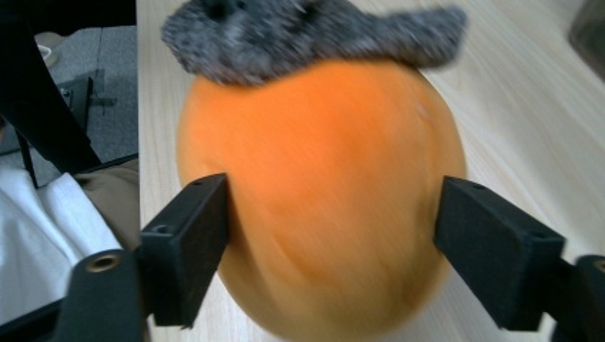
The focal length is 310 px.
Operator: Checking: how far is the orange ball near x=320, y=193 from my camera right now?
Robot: approx. 9.9 centimeters
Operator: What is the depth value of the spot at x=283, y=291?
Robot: approx. 8.6 centimeters
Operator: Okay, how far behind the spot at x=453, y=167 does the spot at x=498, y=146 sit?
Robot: approx. 10.2 centimeters
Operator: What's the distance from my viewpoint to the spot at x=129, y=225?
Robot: approx. 27.4 centimeters
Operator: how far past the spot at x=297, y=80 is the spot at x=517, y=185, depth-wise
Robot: approx. 8.6 centimeters
